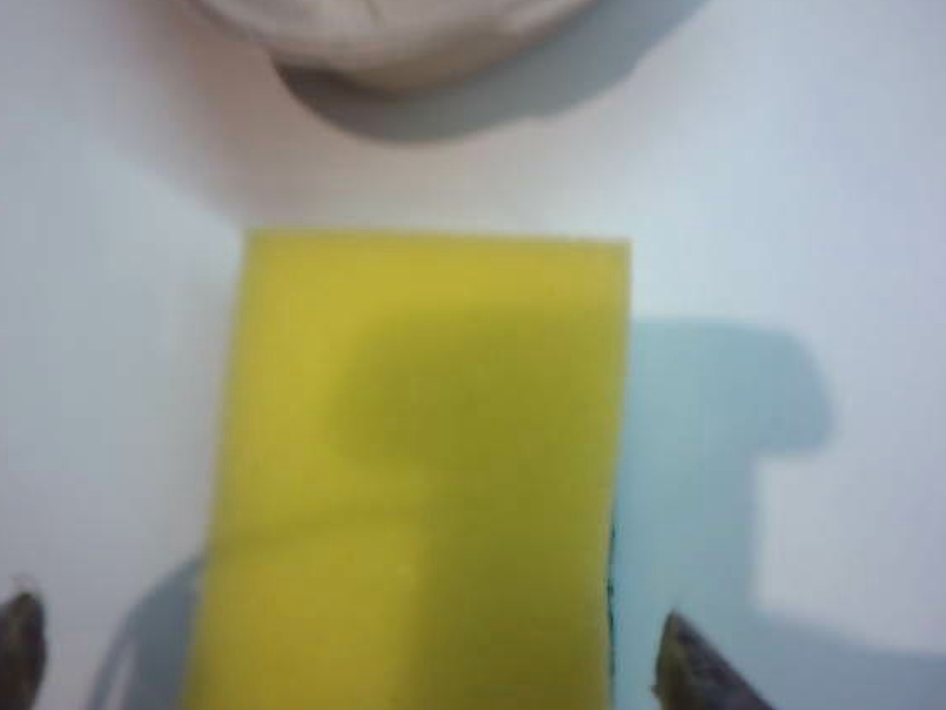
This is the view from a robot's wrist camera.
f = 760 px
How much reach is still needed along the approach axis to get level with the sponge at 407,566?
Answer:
Roughly 0.8 inches.
